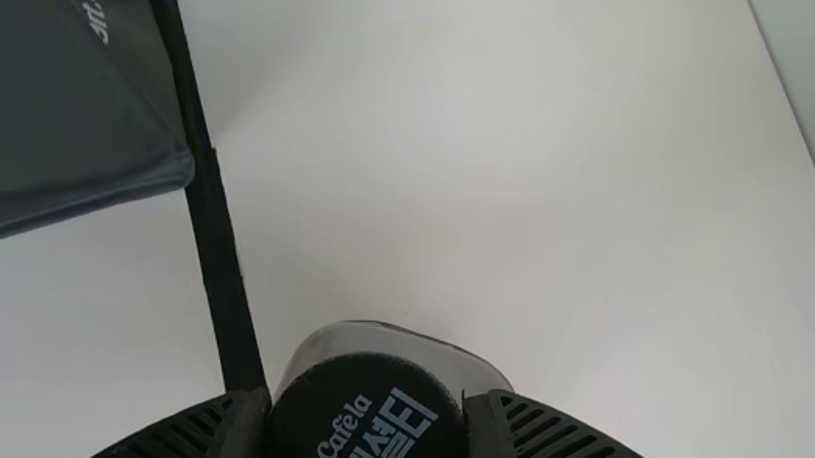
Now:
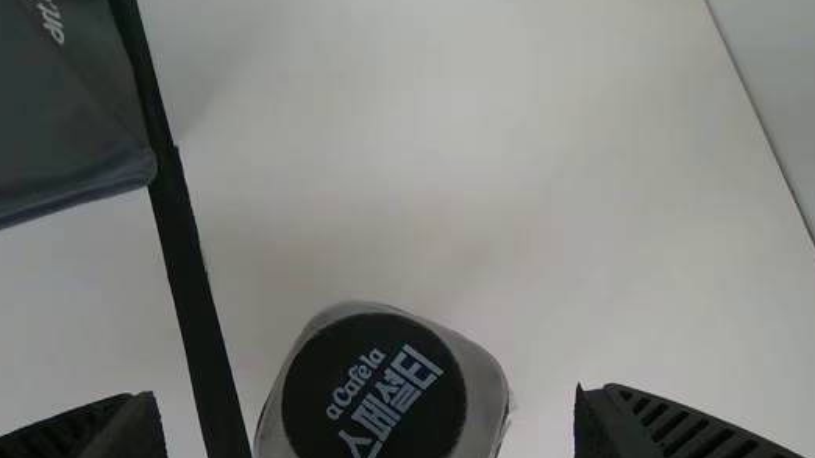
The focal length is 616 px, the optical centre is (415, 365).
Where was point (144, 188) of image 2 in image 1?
[181, 189]
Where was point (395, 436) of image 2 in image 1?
moved
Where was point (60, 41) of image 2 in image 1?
[104, 41]
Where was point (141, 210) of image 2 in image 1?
[177, 210]
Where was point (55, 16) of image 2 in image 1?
[99, 16]
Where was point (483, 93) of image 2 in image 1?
[522, 97]
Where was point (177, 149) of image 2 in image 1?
[214, 150]
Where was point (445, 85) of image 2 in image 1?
[484, 88]
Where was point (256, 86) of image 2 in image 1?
[294, 88]
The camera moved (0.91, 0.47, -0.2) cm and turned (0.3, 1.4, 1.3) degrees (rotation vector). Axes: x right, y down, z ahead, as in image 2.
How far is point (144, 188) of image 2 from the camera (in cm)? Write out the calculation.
Same point in image 1: (181, 189)
Lens distortion: small
Without the rotation = (181, 189) rotated by (-0.3, -1.4, -1.3) degrees = (160, 196)
Disparity in x = 160 - 144 = 16 px
Pixels from centre = 160 - 415 = -255 px
Depth = (focal length · move right - pixels from centre · move ahead) / disparity = (616 · 0.91 - (-255) · (-0.2)) / 16 = (560.56 - 51) / 16 = 509.56 / 16 = 31.8 cm
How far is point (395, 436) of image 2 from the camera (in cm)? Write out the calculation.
Same point in image 1: it moved, so can't triangulate
Depth ≈ 12.5 cm
